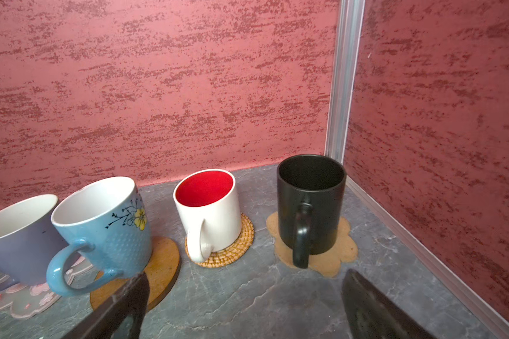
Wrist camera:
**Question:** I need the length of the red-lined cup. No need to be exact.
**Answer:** 112 mm

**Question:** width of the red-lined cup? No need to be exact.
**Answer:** 76 mm

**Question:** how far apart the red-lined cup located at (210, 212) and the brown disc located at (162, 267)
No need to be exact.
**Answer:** 103 mm

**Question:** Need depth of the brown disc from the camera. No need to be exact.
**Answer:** 264 mm

